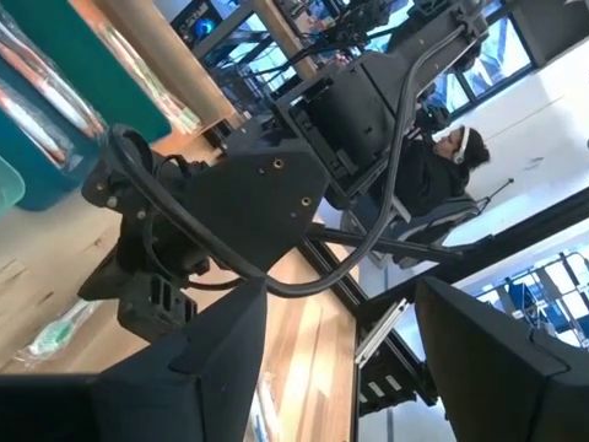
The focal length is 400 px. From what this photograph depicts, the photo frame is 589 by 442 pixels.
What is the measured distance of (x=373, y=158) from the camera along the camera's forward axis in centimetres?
26.7

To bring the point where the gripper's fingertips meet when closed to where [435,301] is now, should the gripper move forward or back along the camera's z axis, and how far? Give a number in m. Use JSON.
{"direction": "back", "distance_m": 0.018}

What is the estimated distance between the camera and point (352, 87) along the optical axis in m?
0.261

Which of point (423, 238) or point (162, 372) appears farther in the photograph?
point (423, 238)

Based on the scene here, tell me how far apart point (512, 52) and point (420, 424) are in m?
3.694

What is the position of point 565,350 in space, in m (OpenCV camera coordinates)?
(0.045, 0.022, 0.064)

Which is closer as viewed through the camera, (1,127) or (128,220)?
(128,220)

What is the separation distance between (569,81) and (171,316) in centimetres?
481.8

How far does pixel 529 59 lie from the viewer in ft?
13.004

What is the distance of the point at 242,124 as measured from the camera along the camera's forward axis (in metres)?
0.756

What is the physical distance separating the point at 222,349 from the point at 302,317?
22.45 inches

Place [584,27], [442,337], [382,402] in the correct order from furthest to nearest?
[584,27] → [382,402] → [442,337]

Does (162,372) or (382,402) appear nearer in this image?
(162,372)

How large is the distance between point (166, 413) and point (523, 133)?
4783mm

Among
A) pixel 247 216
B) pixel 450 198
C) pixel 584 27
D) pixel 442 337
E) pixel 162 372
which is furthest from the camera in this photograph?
pixel 584 27

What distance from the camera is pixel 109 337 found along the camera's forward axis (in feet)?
1.135

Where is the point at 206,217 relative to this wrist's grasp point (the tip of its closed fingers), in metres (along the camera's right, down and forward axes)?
(-0.060, -0.022, 0.100)

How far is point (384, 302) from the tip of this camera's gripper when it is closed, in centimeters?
67.8

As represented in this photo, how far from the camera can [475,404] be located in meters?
0.074

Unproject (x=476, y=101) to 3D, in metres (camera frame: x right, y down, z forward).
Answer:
(1.964, -1.289, 4.193)

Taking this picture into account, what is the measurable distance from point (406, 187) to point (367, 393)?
1.537 meters

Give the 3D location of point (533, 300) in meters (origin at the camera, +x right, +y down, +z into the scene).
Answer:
(2.772, 0.920, 4.461)

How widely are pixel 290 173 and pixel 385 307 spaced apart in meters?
0.606

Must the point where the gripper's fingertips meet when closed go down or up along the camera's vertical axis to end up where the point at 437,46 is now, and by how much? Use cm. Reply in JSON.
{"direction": "up", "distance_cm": 16.1}

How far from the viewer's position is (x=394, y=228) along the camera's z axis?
2.299 meters

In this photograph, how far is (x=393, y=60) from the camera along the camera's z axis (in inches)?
11.44

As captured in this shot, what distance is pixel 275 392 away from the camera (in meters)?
0.478
